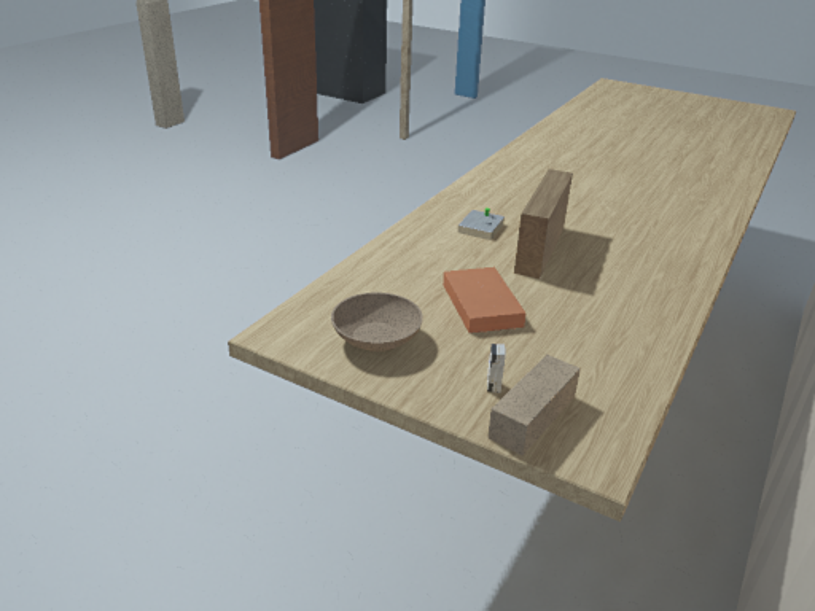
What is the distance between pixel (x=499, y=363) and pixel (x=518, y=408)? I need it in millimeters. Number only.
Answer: 87
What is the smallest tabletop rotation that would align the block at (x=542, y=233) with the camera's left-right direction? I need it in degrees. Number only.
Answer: 69
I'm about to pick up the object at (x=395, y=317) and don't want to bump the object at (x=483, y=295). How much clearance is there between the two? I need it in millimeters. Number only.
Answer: 72
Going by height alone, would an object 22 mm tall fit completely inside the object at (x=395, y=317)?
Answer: Yes
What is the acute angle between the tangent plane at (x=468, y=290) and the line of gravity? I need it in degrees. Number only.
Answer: 90
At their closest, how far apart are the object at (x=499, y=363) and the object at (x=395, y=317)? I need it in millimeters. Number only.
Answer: 111
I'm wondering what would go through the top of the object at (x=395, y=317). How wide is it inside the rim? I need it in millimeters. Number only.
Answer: 123
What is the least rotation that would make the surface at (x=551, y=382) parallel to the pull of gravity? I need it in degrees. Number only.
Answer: 89
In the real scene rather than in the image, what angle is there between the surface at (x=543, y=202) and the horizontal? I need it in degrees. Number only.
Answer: 0
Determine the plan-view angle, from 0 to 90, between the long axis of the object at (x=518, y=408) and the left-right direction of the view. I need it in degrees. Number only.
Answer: 53
